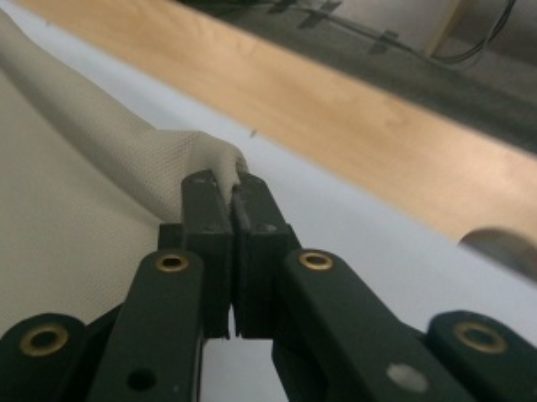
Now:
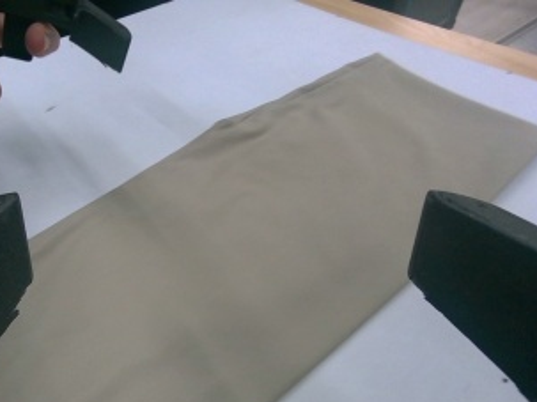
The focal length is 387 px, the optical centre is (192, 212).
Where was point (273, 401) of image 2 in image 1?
out of view
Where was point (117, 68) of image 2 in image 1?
moved
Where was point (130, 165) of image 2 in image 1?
out of view
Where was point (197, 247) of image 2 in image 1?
out of view
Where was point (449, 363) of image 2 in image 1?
out of view
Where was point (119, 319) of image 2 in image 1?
out of view
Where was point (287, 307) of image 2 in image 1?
out of view
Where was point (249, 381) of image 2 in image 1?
out of view
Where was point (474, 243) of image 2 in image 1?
on the gripper
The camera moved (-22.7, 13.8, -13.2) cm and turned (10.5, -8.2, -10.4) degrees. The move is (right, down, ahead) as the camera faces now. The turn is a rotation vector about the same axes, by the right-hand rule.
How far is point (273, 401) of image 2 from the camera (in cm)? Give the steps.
In image 1: out of view, so can't triangulate
Estimated depth ≈ 18.4 cm
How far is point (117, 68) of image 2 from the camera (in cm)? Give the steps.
In image 1: it moved, so can't triangulate
Estimated depth ≈ 23.0 cm
